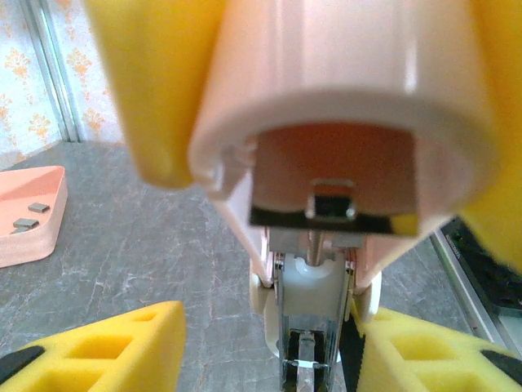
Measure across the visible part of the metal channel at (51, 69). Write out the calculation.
Physical span ~ 4.8 cm
Opposite edges: (41, 73), (64, 66)
Apparent span = sqrt((64 - 41)**2 + (73 - 66)**2) = 24 px
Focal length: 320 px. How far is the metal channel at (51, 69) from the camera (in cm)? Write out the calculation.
Depth = focal length * physical span / apparent span = 320 * 4.8 / 24 = 64.0 cm
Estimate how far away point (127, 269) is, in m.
0.352
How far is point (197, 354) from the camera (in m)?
0.264
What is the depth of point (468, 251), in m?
0.366
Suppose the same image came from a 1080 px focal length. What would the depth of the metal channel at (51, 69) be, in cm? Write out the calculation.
Depth = focal length * physical span / apparent span = 1080 * 4.8 / 24 = 216.0 cm
